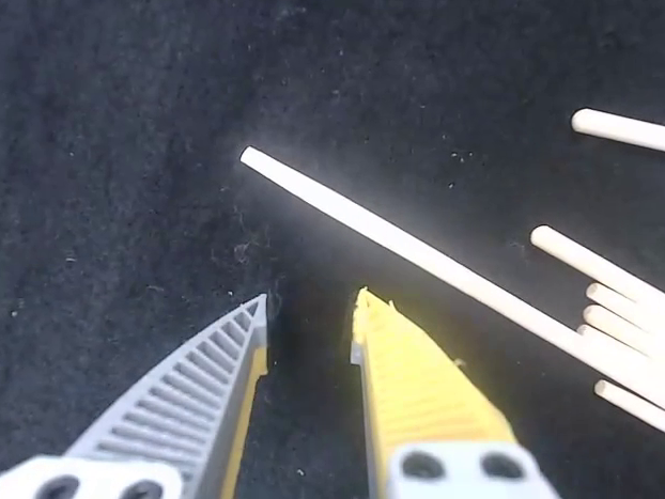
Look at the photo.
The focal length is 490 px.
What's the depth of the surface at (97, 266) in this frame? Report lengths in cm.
Close to 12.6 cm.
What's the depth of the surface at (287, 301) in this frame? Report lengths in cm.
Close to 12.9 cm.
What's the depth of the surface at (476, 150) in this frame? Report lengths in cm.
Close to 12.7 cm.
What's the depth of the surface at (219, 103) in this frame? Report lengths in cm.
Close to 12.3 cm.
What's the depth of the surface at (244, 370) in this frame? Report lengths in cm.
Close to 10.2 cm.
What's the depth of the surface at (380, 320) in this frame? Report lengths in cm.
Close to 11.6 cm.
